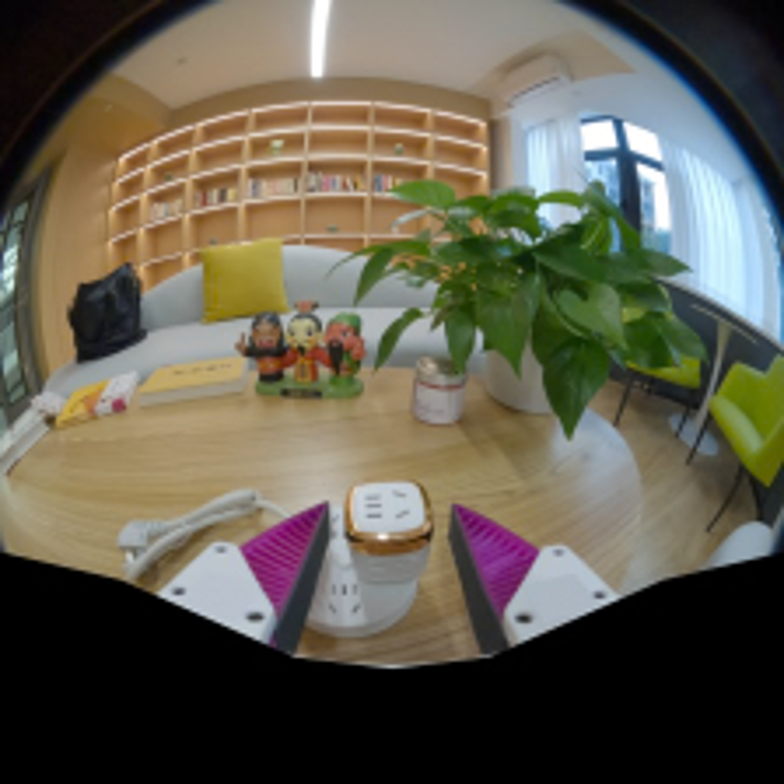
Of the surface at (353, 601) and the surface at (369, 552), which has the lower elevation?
It's the surface at (353, 601).
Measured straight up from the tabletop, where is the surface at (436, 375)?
It's 6.7 cm up.
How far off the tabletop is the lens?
The camera is at 20.9 cm.
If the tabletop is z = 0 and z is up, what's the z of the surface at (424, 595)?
Its height is 0.0 cm.
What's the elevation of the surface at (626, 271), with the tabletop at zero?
Its height is 23.1 cm.
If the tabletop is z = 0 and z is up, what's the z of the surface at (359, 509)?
It's 9.1 cm up.
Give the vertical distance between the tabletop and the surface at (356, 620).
Its height is 2.9 cm.
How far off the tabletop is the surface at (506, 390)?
Its height is 2.9 cm.
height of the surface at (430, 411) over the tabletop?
Its height is 1.9 cm.
